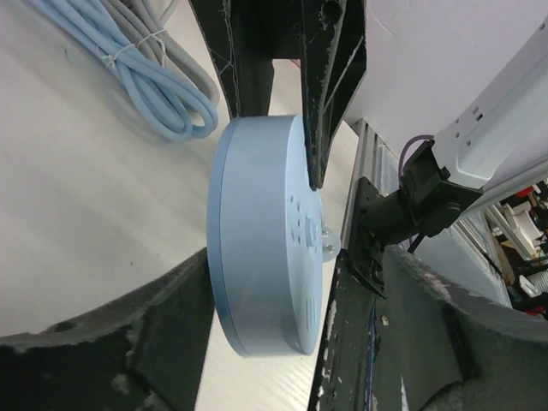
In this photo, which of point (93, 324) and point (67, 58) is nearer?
point (93, 324)

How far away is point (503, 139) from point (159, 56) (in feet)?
1.080

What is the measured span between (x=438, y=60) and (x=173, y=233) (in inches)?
22.95

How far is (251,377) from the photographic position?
0.263m

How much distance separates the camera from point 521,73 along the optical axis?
1.013 ft

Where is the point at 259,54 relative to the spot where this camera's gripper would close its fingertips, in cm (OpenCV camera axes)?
(-1.8, -9.8, 4.6)

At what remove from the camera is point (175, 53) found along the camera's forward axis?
0.343m

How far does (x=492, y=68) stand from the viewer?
24.36 inches

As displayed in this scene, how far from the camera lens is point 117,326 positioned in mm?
75

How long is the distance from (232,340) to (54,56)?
260 millimetres

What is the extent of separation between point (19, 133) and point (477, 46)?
66.6cm

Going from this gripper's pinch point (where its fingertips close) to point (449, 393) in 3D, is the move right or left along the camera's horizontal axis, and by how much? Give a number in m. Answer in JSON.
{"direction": "right", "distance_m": 0.027}

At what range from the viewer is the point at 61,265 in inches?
8.51

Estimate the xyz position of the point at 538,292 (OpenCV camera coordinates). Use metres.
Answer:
(2.165, 0.713, 2.825)

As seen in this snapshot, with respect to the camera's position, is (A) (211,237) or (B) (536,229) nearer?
(A) (211,237)

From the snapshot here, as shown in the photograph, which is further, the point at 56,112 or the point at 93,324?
the point at 56,112

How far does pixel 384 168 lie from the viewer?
2.195 ft

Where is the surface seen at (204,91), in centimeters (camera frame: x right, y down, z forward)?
(-6.4, -10.7, 35.3)

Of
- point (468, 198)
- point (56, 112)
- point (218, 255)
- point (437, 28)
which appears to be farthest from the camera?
point (437, 28)

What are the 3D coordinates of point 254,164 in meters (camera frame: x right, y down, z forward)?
(-0.006, -0.014, 0.130)

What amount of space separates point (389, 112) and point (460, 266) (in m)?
0.339

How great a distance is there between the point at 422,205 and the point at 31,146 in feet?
1.195

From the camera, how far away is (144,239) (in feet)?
0.853

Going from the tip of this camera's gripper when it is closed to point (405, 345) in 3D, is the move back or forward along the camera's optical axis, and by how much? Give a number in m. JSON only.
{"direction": "back", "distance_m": 0.037}

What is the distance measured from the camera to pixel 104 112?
0.290 meters

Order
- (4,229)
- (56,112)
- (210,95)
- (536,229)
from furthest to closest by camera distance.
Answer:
(536,229) > (210,95) > (56,112) > (4,229)

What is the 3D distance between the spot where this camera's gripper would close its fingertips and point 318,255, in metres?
0.041
